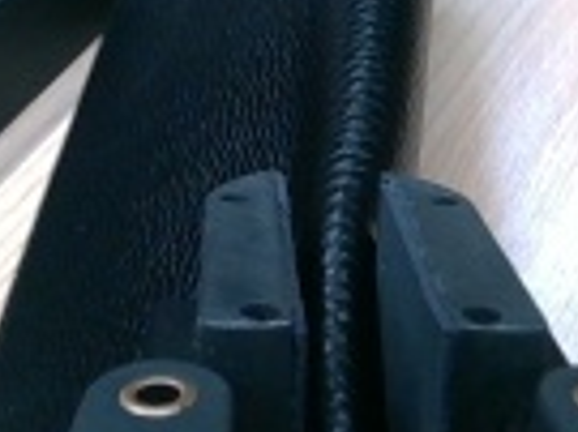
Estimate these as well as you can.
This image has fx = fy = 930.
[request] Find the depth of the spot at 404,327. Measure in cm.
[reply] Looks like 8.9 cm.
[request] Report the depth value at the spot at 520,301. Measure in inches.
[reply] 3.2 in.
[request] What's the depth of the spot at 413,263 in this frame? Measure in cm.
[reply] Estimated at 8.8 cm.
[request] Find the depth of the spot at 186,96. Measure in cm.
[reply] Depth: 17.7 cm.
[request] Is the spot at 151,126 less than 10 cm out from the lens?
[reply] nope
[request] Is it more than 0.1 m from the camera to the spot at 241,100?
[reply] yep
